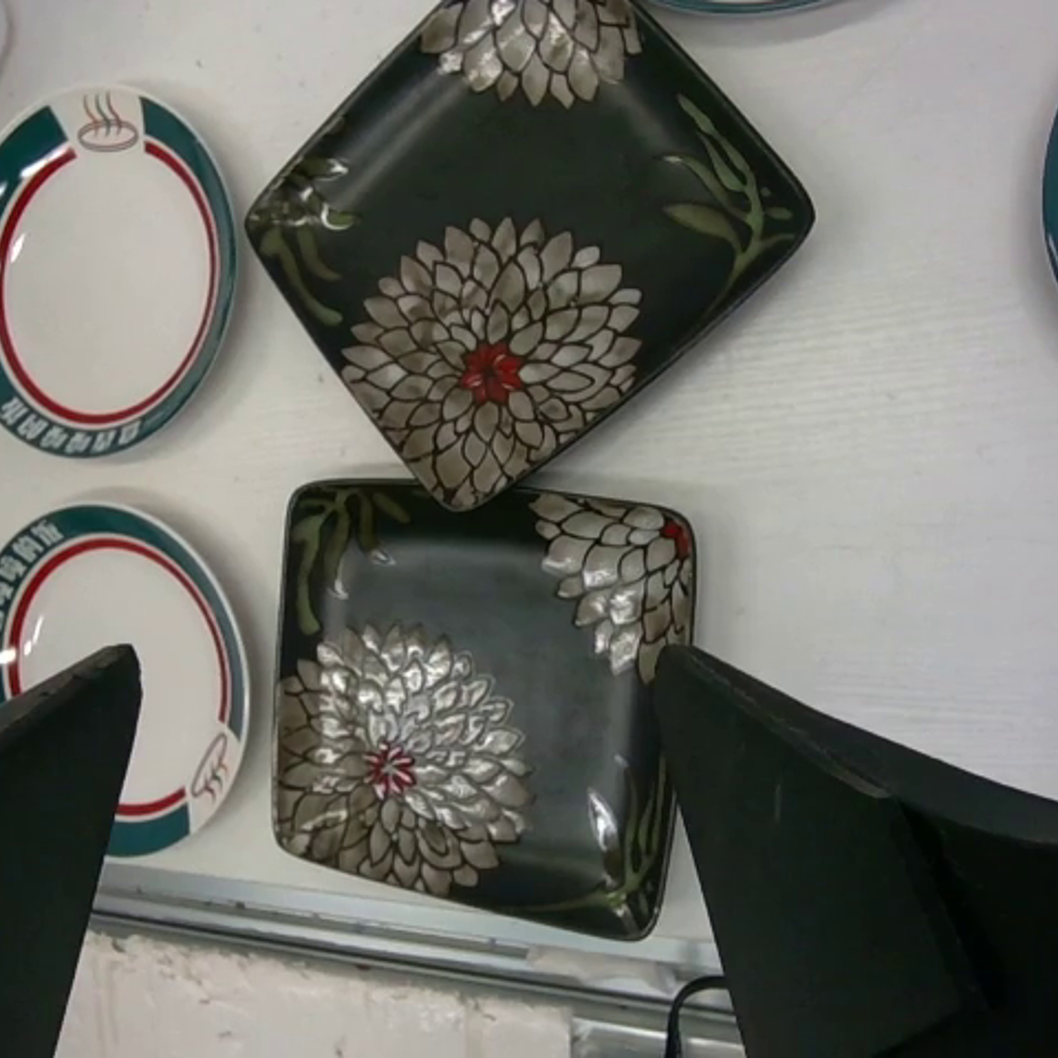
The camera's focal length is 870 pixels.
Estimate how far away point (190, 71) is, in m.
0.46
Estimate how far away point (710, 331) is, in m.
0.36
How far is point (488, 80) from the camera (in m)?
0.38
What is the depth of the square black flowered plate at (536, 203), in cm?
35.8
